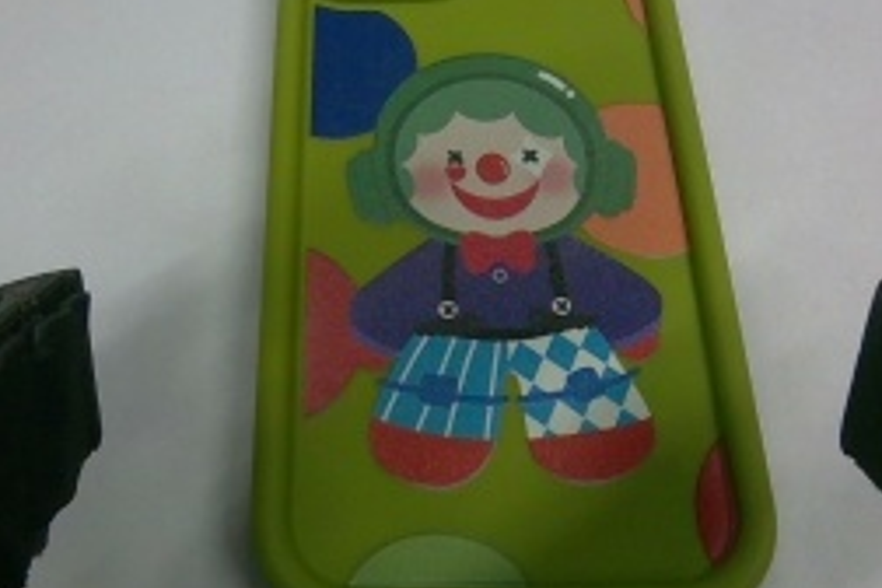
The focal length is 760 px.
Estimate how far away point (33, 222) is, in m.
0.140
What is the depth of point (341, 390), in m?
0.117
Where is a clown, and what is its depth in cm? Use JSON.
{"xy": [505, 306], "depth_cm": 12.1}
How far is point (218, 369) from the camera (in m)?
0.129
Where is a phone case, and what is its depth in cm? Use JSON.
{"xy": [516, 481], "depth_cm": 11.2}
